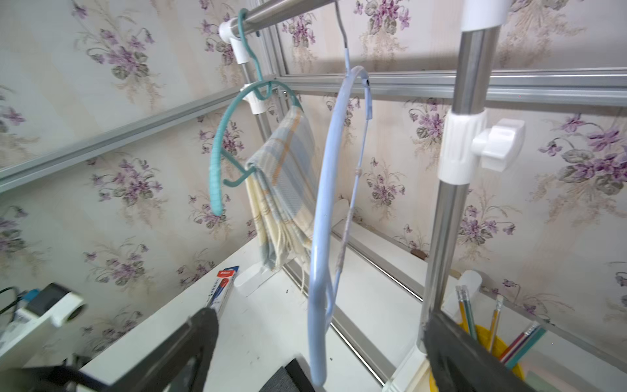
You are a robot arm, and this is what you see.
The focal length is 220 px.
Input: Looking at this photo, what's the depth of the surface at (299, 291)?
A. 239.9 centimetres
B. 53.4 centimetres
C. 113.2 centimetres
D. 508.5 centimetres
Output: B
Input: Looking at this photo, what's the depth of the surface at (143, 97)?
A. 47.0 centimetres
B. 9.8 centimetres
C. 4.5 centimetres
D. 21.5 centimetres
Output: A
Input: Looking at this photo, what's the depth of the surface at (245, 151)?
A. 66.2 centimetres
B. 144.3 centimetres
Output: A
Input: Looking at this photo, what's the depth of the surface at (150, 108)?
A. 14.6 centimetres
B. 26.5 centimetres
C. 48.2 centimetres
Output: C
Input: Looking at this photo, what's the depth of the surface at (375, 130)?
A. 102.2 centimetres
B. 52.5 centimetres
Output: B
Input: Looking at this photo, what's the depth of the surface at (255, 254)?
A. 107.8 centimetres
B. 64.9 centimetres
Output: B
